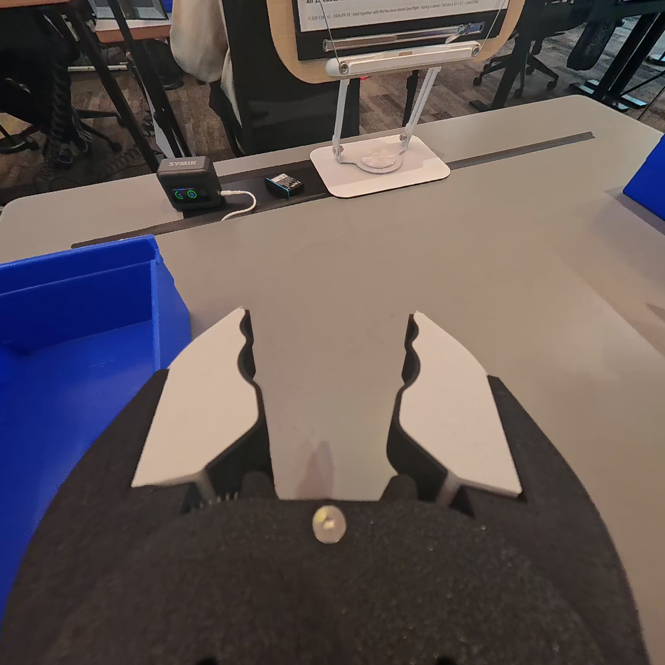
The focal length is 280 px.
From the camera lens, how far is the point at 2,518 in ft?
0.749

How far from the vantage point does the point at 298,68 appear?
34.2 centimetres

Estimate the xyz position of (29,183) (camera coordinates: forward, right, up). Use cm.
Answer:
(179.7, -195.3, 95.8)

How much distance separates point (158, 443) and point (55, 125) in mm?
2052

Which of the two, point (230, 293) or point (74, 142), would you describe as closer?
point (230, 293)

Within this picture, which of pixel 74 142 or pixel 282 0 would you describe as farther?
pixel 74 142

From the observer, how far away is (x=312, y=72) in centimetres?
34.8

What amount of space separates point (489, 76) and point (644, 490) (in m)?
3.753

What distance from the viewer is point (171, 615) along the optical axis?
0.039 meters

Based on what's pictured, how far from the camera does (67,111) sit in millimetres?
1306

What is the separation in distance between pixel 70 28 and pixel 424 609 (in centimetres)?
258.1

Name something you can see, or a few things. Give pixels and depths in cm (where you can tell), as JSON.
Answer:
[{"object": "small battery", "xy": [284, 185], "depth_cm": 46.1}, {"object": "white tablet stand", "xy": [378, 169], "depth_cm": 49.2}, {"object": "white cable", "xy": [248, 193]}]

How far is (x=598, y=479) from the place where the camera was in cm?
24.4

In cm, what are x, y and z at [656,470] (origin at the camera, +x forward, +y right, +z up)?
(24.7, 28.8, -12.3)

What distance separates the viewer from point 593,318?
333 mm

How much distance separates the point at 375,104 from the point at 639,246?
8.872 ft

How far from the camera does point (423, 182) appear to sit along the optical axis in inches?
18.85

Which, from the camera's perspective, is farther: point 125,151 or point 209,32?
point 125,151
